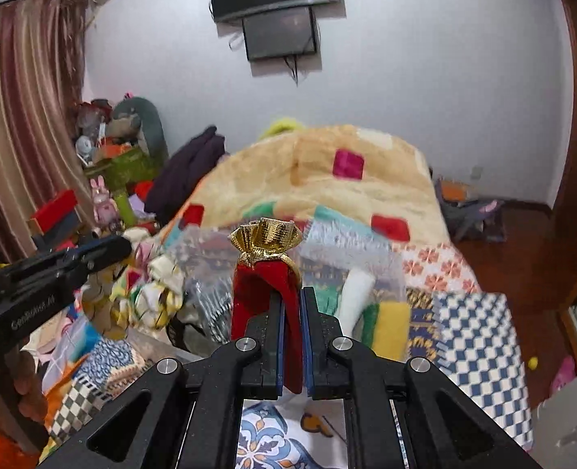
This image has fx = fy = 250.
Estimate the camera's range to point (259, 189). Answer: 69 cm
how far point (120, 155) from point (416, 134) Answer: 186 cm
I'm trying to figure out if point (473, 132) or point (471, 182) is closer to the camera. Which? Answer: point (473, 132)
